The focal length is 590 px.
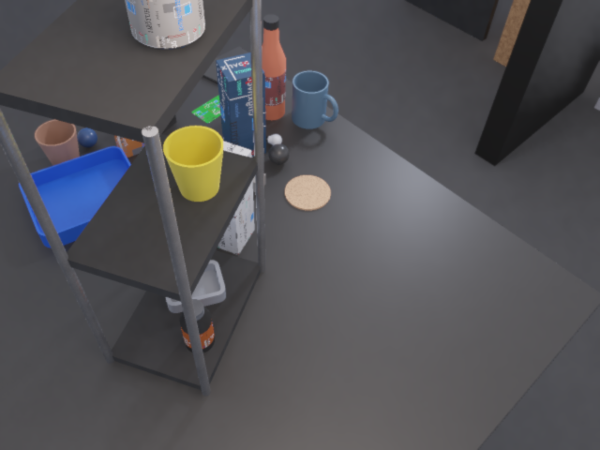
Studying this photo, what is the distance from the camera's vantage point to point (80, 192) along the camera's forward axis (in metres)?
1.149

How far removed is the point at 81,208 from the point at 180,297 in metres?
0.530

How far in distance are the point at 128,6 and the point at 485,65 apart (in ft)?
8.253

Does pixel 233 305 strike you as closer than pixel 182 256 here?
No

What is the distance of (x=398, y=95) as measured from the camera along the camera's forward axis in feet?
8.552

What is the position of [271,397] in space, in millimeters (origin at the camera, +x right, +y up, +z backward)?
(-44, -264, -904)

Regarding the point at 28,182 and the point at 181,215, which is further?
the point at 181,215

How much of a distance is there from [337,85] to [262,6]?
2.390 feet

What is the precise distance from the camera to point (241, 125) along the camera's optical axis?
1152mm

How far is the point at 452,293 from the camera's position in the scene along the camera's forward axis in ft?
3.392

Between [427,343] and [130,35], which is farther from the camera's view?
[427,343]

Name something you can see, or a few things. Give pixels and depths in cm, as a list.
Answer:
- ball (278, 154): 118.7 cm

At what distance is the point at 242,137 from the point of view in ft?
3.860

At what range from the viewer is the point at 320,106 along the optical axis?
1.252 metres

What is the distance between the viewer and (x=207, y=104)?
4.366ft

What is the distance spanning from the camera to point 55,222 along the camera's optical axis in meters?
1.100

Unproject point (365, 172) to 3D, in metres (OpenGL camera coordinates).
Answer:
(0.134, 0.107, -1.213)

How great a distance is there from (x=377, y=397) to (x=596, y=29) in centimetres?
193.2
